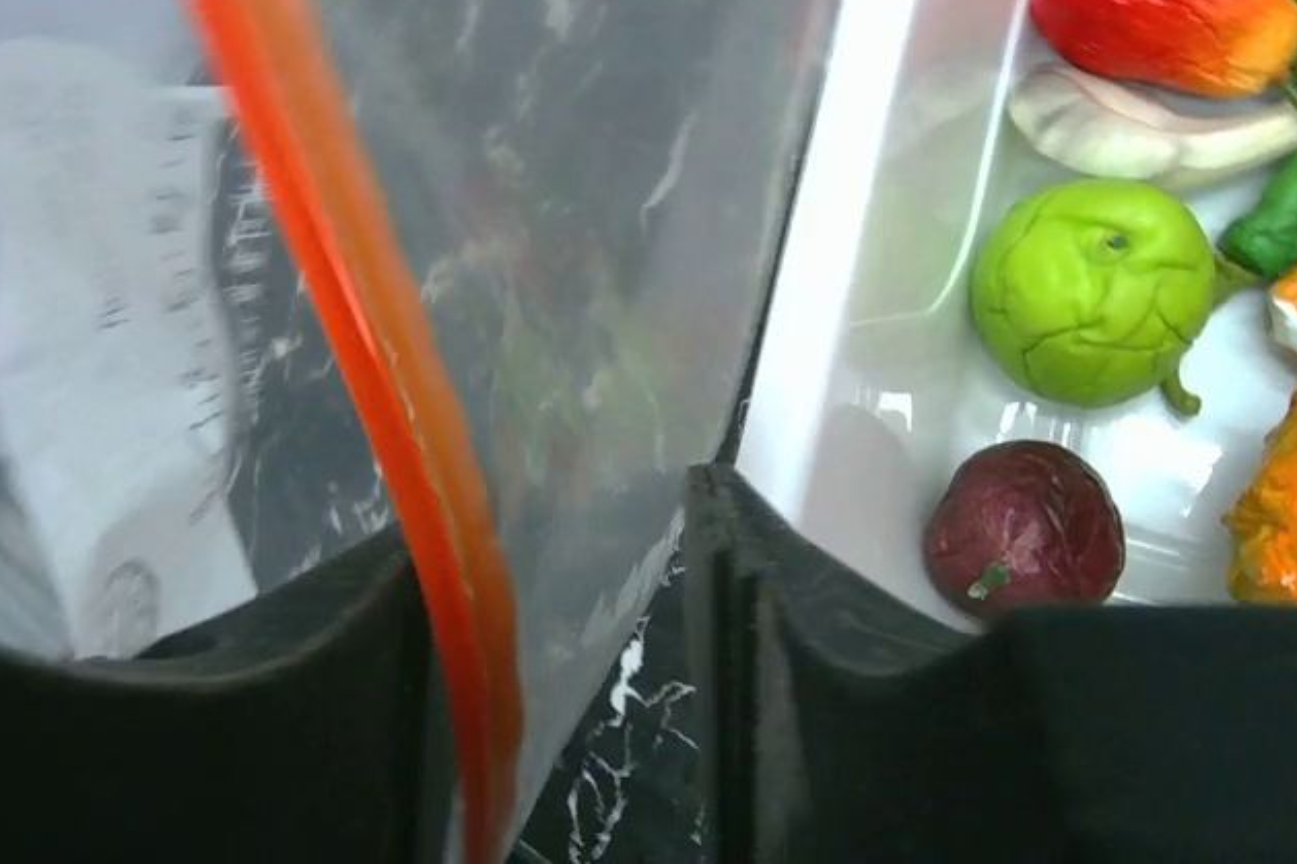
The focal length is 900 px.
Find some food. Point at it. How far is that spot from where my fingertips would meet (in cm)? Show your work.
Where the fingertips would meet: at (586, 482), depth: about 14.9 cm
Food: at (1025, 535), depth: about 24.4 cm
Forward = object depth - fingertip depth = 24.4 - 14.9 = 9.5 cm
Right of the fingertips: about 11.5 cm
Down from the fingertips: about 2.6 cm
Distance = sqrt(forward^2 + right^2 + down^2) = sqrt(9.5^2 + 11.5^2 + 2.6^2) = 15.1 cm
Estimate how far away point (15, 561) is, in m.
0.55
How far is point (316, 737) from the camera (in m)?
0.06
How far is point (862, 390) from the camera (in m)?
0.21
